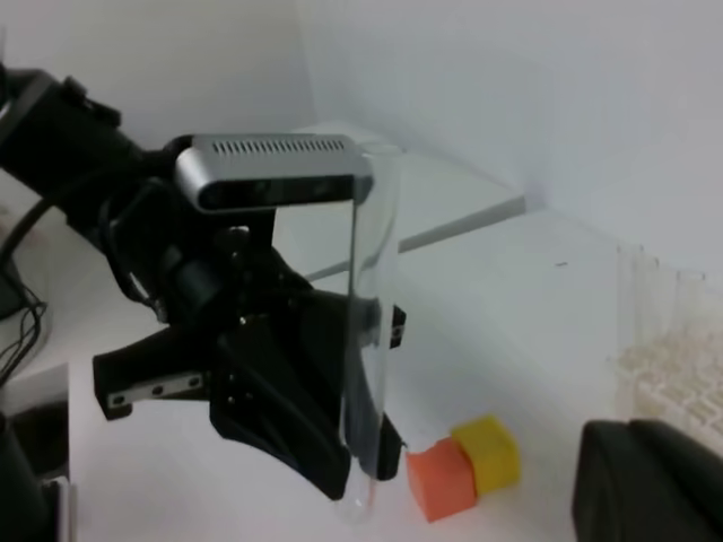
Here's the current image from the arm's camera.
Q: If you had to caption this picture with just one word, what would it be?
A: Robotics
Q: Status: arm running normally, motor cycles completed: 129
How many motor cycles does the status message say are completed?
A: 129 cycles
Q: How much is the distance from the surface at x=656, y=373 to the orange block @ x=440, y=480 (inches)? A rough figure will do.
A: 7
Q: Which is nearer to the camera, would you say: the surface at x=139, y=120 or the yellow block @ x=488, y=453?
A: yellow block @ x=488, y=453
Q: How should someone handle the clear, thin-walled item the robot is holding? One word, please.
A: Gently
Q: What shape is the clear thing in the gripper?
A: It is long, narrow and roughly cylindrical.
Q: Estimate the distance from the camera to the orange block @ x=440, y=480. [inches] A rough figure will do.
A: 18
